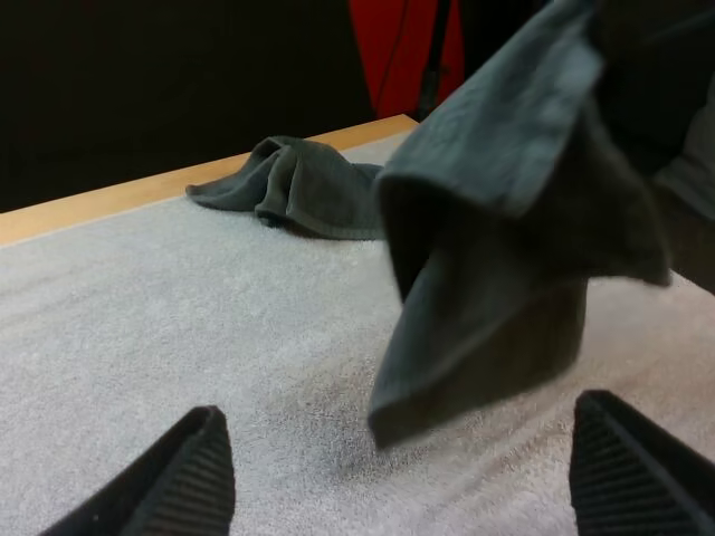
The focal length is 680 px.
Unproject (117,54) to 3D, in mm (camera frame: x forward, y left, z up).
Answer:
(1042, 386, 344)

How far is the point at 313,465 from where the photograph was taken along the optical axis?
0.482m

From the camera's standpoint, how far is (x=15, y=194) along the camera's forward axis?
3.513 ft

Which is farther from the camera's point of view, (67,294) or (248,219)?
(248,219)

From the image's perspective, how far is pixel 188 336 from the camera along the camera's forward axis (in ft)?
1.866

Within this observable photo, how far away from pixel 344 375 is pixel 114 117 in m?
0.744

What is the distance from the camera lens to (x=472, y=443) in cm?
51.2

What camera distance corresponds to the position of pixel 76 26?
3.232 feet

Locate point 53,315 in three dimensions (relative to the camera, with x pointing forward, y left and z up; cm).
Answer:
(56.9, 26.5, -2.9)

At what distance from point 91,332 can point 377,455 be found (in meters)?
0.256

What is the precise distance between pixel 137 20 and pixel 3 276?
1.906ft

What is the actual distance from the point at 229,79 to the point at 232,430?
0.824m

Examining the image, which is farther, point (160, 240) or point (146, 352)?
point (160, 240)

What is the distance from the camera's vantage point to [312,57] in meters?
1.241

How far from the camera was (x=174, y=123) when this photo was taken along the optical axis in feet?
3.791

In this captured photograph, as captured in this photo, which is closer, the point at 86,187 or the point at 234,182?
the point at 234,182

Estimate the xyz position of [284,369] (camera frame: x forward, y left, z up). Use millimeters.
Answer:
(552, 71, -72)

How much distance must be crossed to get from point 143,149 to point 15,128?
19.7 cm

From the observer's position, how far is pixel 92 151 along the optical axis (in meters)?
1.101

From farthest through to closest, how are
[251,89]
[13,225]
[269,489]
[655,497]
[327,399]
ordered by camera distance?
[251,89] → [13,225] → [327,399] → [269,489] → [655,497]

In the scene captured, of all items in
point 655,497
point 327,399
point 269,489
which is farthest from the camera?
point 327,399

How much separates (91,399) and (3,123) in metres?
0.677

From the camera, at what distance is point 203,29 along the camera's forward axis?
43.20 inches
